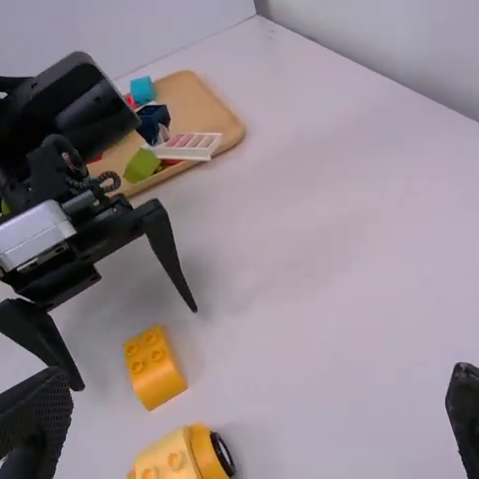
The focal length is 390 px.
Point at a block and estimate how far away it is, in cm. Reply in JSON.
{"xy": [157, 378], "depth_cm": 27.5}
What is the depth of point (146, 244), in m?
0.401
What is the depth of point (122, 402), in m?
0.291
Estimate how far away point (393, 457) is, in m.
0.224
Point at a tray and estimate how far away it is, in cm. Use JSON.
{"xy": [197, 110], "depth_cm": 56.4}
